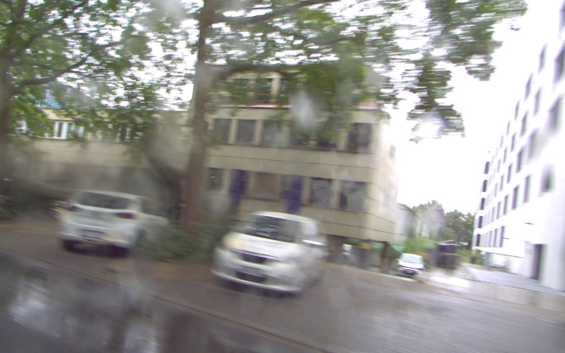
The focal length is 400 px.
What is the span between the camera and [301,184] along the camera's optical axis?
17.1 meters

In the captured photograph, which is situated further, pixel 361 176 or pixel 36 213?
pixel 361 176

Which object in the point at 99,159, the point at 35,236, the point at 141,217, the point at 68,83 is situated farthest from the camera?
the point at 99,159

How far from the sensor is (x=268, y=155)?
22094mm

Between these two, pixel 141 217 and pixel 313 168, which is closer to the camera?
pixel 141 217

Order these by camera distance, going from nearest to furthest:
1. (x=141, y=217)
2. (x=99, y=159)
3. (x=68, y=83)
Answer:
(x=141, y=217), (x=68, y=83), (x=99, y=159)

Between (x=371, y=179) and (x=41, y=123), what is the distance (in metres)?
16.5

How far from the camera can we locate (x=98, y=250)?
30.9 ft

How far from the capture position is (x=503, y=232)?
4044 cm

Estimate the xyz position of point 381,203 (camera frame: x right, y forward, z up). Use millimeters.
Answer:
(5443, 22192, -1432)

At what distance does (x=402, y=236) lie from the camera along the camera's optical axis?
113ft

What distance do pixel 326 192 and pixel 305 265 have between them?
16739 mm

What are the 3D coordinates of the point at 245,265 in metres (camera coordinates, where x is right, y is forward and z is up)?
(-0.66, 6.98, -1.52)

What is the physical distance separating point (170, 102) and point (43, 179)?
5.88m

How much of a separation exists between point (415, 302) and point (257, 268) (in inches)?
153

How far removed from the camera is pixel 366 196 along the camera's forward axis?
1975 cm

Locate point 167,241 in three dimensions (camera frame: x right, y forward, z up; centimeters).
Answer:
(-259, 888, -141)

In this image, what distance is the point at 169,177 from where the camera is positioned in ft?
99.6

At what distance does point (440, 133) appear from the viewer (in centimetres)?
1379

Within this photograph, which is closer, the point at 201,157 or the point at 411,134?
the point at 201,157

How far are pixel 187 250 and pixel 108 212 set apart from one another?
194cm

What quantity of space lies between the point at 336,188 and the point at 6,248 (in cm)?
1503

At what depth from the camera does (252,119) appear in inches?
899
